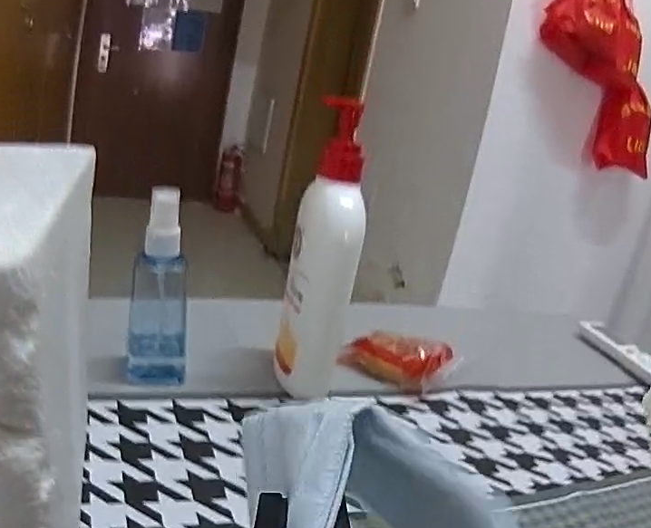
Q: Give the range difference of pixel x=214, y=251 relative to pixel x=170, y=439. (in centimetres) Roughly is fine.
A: Relative to pixel x=170, y=439, pixel x=214, y=251 is further back by 266 centimeters.
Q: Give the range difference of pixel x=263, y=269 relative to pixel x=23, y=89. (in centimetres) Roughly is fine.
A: Relative to pixel x=23, y=89, pixel x=263, y=269 is further back by 105 centimeters.
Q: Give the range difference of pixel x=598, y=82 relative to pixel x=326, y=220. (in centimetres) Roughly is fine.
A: Relative to pixel x=326, y=220, pixel x=598, y=82 is further back by 106 centimeters.
